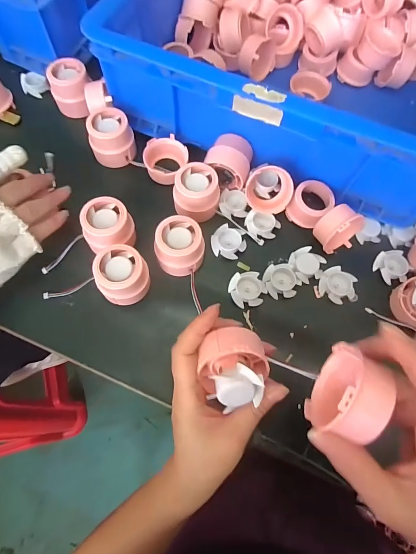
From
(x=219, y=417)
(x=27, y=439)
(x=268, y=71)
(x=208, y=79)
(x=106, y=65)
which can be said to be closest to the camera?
(x=219, y=417)

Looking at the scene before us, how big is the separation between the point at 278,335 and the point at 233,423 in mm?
132

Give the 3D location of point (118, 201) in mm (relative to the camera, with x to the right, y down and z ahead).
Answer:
(-96, -81, 347)

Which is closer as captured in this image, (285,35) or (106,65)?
(106,65)

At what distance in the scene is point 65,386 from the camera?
0.908m

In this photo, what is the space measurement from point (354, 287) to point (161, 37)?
1.335ft

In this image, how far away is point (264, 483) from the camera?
1.229ft

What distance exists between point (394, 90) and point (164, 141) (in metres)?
0.348

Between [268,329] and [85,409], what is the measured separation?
829mm

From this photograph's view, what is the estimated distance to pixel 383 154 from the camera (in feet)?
1.028

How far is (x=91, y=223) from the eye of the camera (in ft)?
1.117

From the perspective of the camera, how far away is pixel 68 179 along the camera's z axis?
17.48 inches

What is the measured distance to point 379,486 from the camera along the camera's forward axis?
0.600 ft

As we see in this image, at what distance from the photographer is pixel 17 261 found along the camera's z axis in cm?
31.2

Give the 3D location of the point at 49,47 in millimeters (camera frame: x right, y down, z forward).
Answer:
(-196, -285, 402)

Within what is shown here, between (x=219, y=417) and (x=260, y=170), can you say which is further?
(x=260, y=170)

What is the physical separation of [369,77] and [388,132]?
0.776 feet

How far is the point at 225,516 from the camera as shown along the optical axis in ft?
1.207

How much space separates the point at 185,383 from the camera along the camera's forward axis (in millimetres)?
237

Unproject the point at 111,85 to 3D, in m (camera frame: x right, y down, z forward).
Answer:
(-0.112, -0.224, 0.380)

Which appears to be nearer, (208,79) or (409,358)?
(409,358)

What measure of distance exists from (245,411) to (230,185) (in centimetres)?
26.1

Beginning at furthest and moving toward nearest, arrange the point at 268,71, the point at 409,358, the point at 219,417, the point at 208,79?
the point at 268,71 > the point at 208,79 > the point at 219,417 > the point at 409,358
